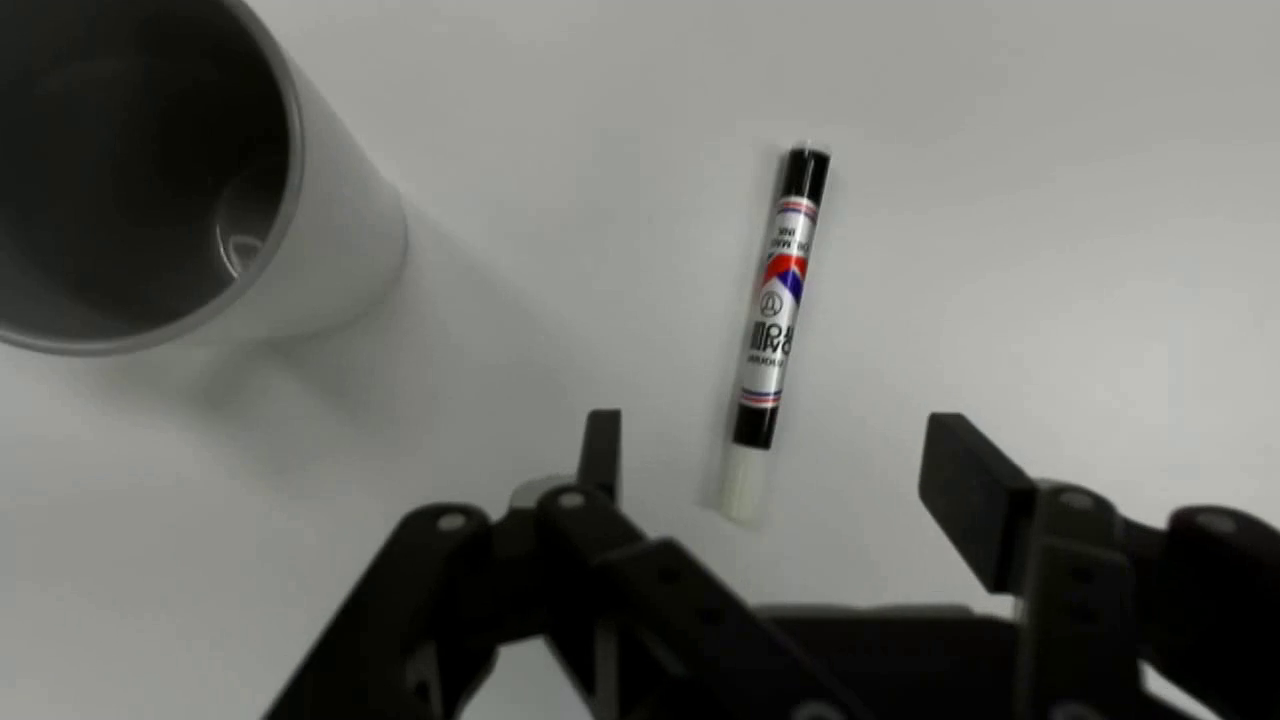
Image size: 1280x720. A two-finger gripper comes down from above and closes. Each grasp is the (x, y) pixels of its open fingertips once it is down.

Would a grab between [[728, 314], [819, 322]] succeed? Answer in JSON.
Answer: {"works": true}

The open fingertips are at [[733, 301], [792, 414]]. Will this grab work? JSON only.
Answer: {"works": false, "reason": "slips"}

